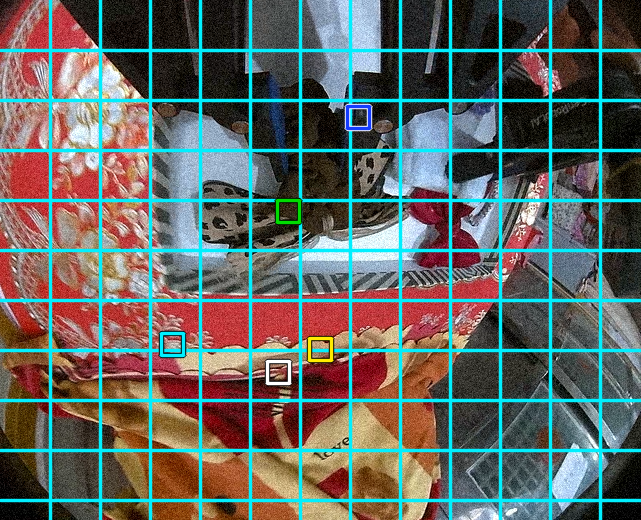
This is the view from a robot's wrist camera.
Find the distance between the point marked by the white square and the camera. ~9.5 inches
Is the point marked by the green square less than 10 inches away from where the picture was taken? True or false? True
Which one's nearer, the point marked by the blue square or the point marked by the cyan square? The point marked by the blue square
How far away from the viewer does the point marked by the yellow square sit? ~9.6 inches
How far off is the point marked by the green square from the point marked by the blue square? ~2.6 inches
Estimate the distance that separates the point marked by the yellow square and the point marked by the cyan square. ~5.9 inches
